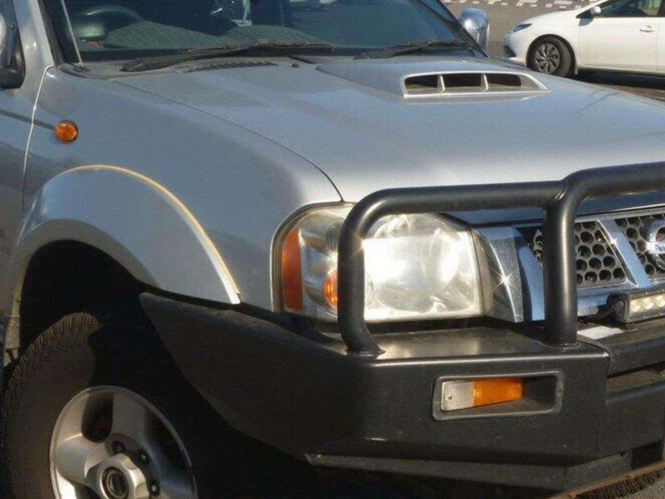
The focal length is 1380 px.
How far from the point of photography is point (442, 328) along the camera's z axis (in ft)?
10.1

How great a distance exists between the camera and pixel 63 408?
3.51 m

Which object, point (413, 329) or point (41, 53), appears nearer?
point (413, 329)

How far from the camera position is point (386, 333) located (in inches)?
119

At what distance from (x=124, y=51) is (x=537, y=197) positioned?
1.51m

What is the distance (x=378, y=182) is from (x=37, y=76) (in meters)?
1.27

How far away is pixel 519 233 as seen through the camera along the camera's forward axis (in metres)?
3.16

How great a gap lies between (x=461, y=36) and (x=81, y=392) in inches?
83.0

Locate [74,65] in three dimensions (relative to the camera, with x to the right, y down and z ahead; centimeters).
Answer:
(-72, -52, 385)

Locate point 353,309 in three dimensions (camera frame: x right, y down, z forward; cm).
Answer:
(4, 12, 285)

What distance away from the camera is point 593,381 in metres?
3.00

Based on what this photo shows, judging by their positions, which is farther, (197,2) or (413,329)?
(197,2)

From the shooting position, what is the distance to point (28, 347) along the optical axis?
3.69 m

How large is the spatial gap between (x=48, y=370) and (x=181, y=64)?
0.99 metres

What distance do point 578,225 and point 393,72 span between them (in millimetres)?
873

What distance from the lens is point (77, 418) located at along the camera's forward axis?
354 centimetres

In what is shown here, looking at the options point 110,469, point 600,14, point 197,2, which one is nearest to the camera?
point 110,469

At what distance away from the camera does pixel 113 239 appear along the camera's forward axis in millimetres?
3347

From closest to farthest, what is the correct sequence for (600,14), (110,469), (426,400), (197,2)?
(426,400) → (110,469) → (197,2) → (600,14)

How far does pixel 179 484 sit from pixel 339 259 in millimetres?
843

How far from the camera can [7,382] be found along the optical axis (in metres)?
3.88

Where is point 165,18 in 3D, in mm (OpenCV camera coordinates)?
(-510, -703, 4181)

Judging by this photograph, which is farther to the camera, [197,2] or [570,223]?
[197,2]
